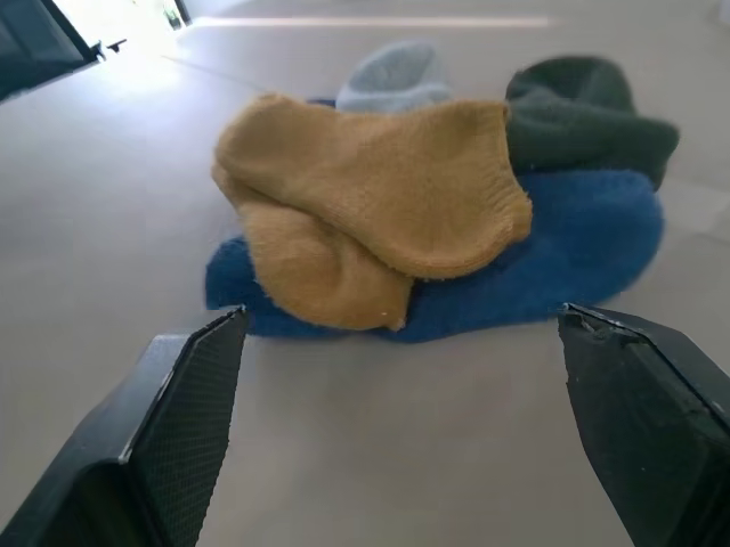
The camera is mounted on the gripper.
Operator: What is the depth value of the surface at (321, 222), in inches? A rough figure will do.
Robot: 7 in
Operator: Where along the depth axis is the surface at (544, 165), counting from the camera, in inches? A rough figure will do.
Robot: 8 in
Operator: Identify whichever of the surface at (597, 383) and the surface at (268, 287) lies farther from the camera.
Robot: The surface at (268, 287)
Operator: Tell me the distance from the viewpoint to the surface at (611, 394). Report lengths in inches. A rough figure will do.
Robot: 3 in
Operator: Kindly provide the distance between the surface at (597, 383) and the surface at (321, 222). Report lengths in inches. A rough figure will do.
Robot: 5 in
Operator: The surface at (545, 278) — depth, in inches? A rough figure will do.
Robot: 6 in
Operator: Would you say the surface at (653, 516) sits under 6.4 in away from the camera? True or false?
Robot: True
